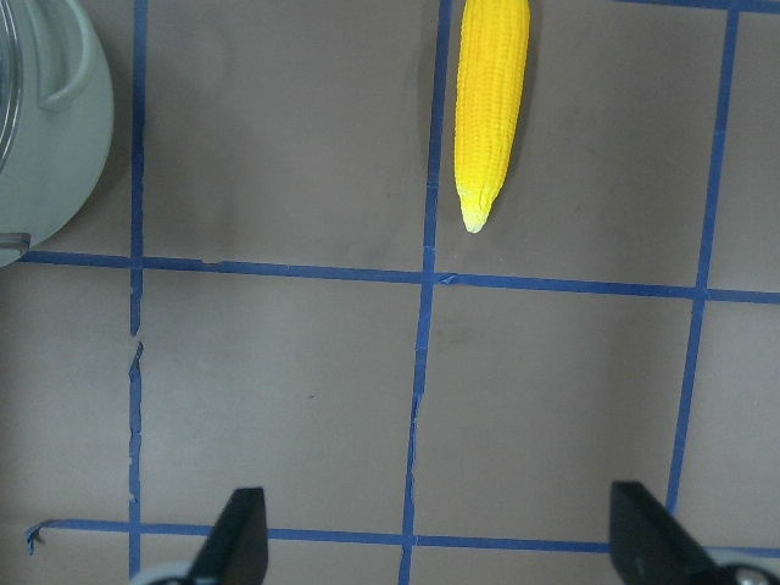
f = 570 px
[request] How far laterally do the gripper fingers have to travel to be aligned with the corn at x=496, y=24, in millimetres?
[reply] 62 right
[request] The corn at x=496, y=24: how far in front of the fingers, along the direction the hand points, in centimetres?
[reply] 28.0
